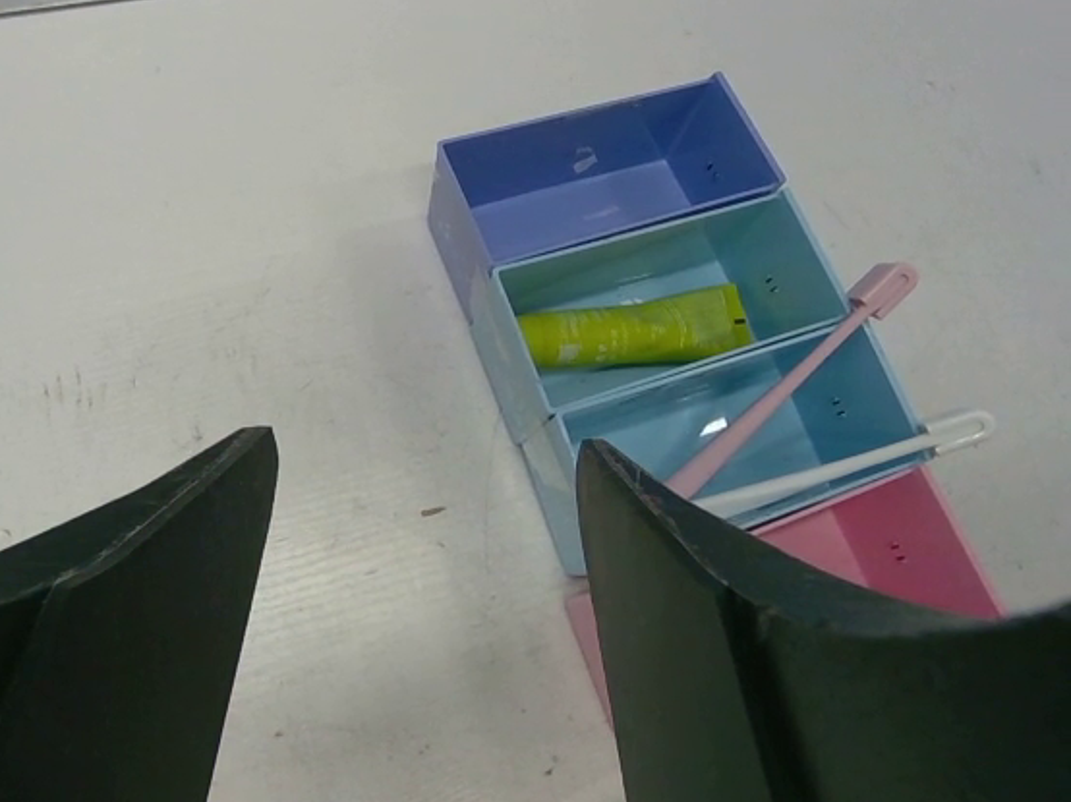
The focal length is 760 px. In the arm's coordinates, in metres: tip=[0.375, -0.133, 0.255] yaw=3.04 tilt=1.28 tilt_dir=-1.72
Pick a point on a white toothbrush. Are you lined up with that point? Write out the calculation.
White toothbrush: pixel (952, 431)
Where the gripper would land if lowered straight down: (372, 584)
Gap right in the picture ~ 0.255 m
Gap up in the picture ~ 0.063 m
Picture right, in the arm's axes = (cos(yaw), sin(yaw)) = (cos(3.04), sin(3.04)) = (-0.995, 0.101)
Picture up, in the arm's axes = (-sin(yaw), cos(yaw)) = (-0.101, -0.995)
Move = gap right * picture right + gap up * picture up = 0.255 * (-0.995, 0.101) + 0.063 * (-0.101, -0.995) = (-0.260, -0.037) m
Target = tip + move = (0.375, -0.133) + (-0.260, -0.037) = (0.115, -0.170) m
Length of the move = sqrt((-0.260)**2 + (-0.037)**2) = 0.263 m
Lined up (within 0.02 m)? 0.263 >= 0.02, so no
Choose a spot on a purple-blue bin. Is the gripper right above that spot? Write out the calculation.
Purple-blue bin: pixel (578, 176)
Where the gripper would land if lowered straight down: (372, 584)
Gap right in the picture ~ 0.111 m
Gap up in the picture ~ 0.235 m
Picture right, in the arm's axes = (cos(yaw), sin(yaw)) = (cos(3.04), sin(3.04)) = (-0.995, 0.101)
Picture up, in the arm's axes = (-sin(yaw), cos(yaw)) = (-0.101, -0.995)
Move = gap right * picture right + gap up * picture up = 0.111 * (-0.995, 0.101) + 0.235 * (-0.101, -0.995) = (-0.134, -0.223) m
Target = tip + move = (0.375, -0.133) + (-0.134, -0.223) = (0.241, -0.356) m
Length of the move = sqrt((-0.134)**2 + (-0.223)**2) = 0.260 m
Lined up (within 0.02 m)? 0.260 >= 0.02, so no
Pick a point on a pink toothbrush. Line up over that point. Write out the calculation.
Pink toothbrush: pixel (888, 283)
Where the gripper would land if lowered straight down: (372, 584)
Gap right in the picture ~ 0.231 m
Gap up in the picture ~ 0.132 m
Picture right, in the arm's axes = (cos(yaw), sin(yaw)) = (cos(3.04), sin(3.04)) = (-0.995, 0.101)
Picture up, in the arm's axes = (-sin(yaw), cos(yaw)) = (-0.101, -0.995)
Move = gap right * picture right + gap up * picture up = 0.231 * (-0.995, 0.101) + 0.132 * (-0.101, -0.995) = (-0.243, -0.108) m
Target = tip + move = (0.375, -0.133) + (-0.243, -0.108) = (0.132, -0.241) m
Length of the move = sqrt((-0.243)**2 + (-0.108)**2) = 0.266 m
Lined up before the move (within 0.02 m)? 0.266 >= 0.02, so no
